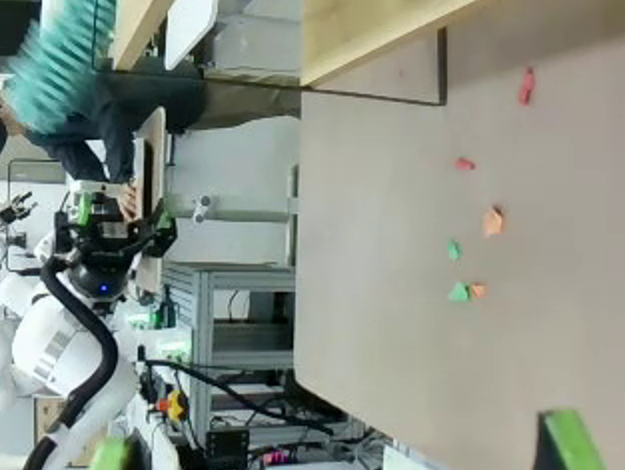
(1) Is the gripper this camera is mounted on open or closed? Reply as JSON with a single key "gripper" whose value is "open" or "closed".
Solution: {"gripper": "open"}
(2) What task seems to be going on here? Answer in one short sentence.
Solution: The gripper seems to be about to pick up small colored pieces from the table.
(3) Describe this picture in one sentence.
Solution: A sideways view from a gripper's camera shows small red, orange and green pieces scattered on a plain table, with a white robot arm, a person at a laptop and lab equipment in the background.
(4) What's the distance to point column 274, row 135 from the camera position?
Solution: That's 3.66 metres.
